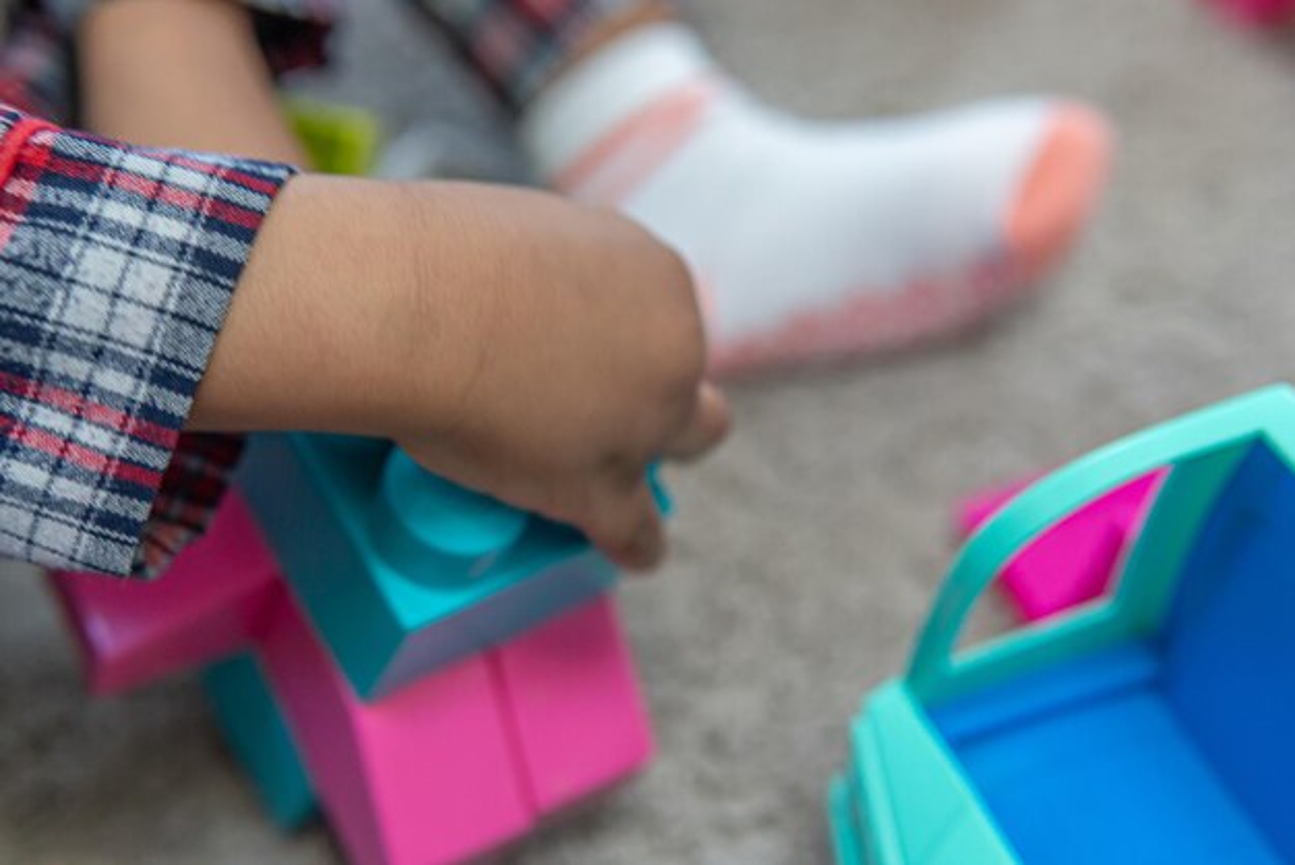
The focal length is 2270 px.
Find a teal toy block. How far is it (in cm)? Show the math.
Location: (406, 555)
Edge pixels: (241, 485), (559, 613)
Apparent span = √((559 - 241)² + (613 - 485)²) = 343 px
Real span ≈ 5.9 cm
Depth = focal length · real span / apparent span = 2270 · 5.9 / 343 = 39.0 cm
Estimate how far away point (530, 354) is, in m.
0.37
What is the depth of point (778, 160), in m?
0.54
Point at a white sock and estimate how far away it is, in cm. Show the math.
Location: (820, 197)
Edge pixels: (526, 143), (1064, 243)
Apparent span = √((1064 - 526)² + (243 - 143)²) = 547 px
Real span ≈ 12.7 cm
Depth = focal length · real span / apparent span = 2270 · 12.7 / 547 = 52.7 cm
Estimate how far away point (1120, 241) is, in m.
0.55
